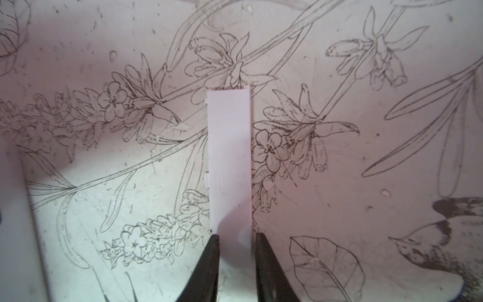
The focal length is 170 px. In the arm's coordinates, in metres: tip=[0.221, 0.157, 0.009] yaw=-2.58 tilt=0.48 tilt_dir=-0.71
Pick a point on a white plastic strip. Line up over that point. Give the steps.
White plastic strip: pixel (229, 103)
Going straight down, the gripper lands at: (239, 241)
Gap right in the image ≈ -0.007 m
Gap up in the image ≈ 0.074 m
Image right, in the arm's axes = (cos(yaw), sin(yaw)) = (cos(-2.58), sin(-2.58)) = (-0.846, -0.533)
Image up, in the arm's axes = (-sin(yaw), cos(yaw)) = (0.533, -0.846)
Move = gap right × image right + gap up × image up = -0.007 × (-0.846, -0.533) + 0.074 × (0.533, -0.846) = (0.045, -0.059) m
Goal = tip + move = (0.221, 0.157) + (0.045, -0.059) = (0.266, 0.098) m
Distance to move = √(0.045² + (-0.059)²) = 0.074 m
Lined up before moving (within 0.02 m)? 0.074 ≥ 0.02, so no
